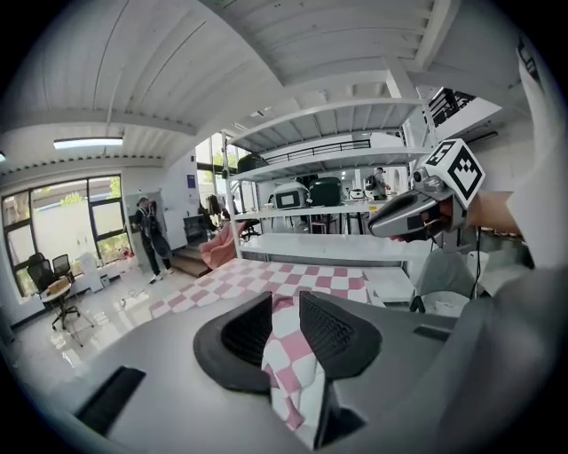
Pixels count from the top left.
<question>Camera-to-spot at pixel (303, 204) range?</question>
<answer>113 centimeters</answer>
<question>In terms of distance from the camera, by what margin does the spot at pixel (201, 226) exceed the spot at pixel (167, 271)?</question>
<answer>171 centimeters</answer>
<question>How far is the spot at pixel (223, 246) from me, looking through this camera?</question>
<answer>176 centimeters</answer>
